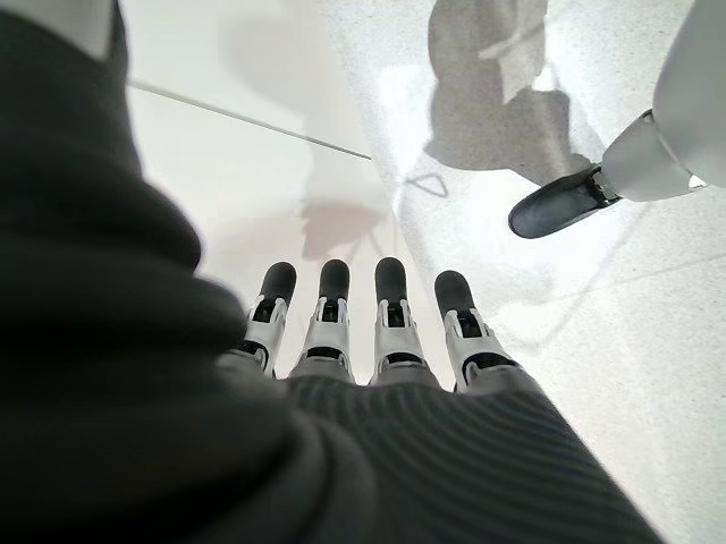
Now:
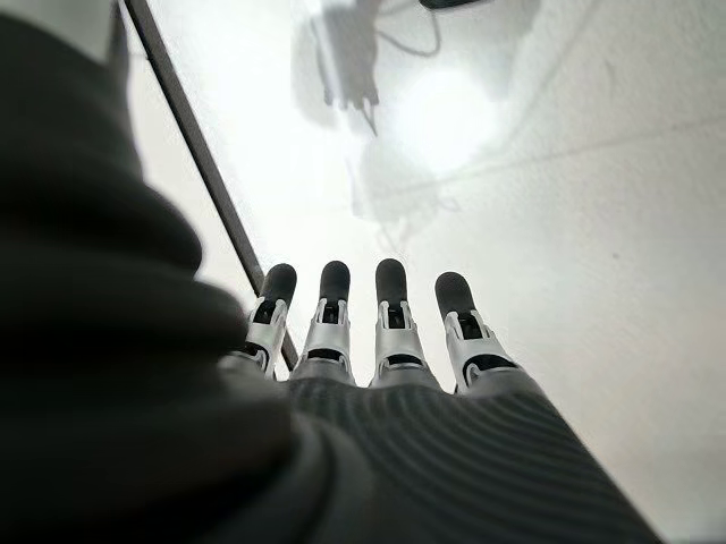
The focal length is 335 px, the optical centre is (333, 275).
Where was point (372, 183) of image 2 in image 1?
[629, 331]
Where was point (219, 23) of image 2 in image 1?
[450, 186]
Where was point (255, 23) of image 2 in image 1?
[490, 184]
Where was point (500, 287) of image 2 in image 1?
out of view
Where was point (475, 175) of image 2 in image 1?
out of view
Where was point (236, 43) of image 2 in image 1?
[466, 202]
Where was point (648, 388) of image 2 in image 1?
out of view
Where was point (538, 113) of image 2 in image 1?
out of view
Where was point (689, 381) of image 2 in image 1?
out of view
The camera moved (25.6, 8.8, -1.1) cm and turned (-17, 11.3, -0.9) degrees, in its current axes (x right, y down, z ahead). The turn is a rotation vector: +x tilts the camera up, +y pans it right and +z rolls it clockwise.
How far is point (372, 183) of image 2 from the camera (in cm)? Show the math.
Match in image 1: (629, 331)
Lens distortion: small
With the camera's turn undone = (629, 331) rotated by (17, -11.3, 0.9) degrees = (526, 233)
Shift in x = 526 − 372 = 154 px
Pixels from centre = 526 − 333 = 193 px
Depth = (focal length × move right − pixels from centre × move ahead) ÷ shift = (335 × 25.6 − 193 × (-1.1)) ÷ 154 = (8576 − (-212.3)) ÷ 154 = 8788.3 ÷ 154 = 57.1 cm
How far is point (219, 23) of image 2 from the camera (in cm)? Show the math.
Match in image 1: (450, 186)
Lens distortion: small
With the camera's turn undone = (450, 186) rotated by (17, -11.3, 0.9) degrees = (392, 76)
Shift in x = 392 − 219 = 173 px
Pixels from centre = 392 − 333 = 59 px
Depth = (focal length × move right − pixels from centre × move ahead) ÷ shift = (335 × 25.6 − 59 × (-1.1)) ÷ 173 = (8576 − (-64.9)) ÷ 173 = 8640.9 ÷ 173 = 49.9 cm
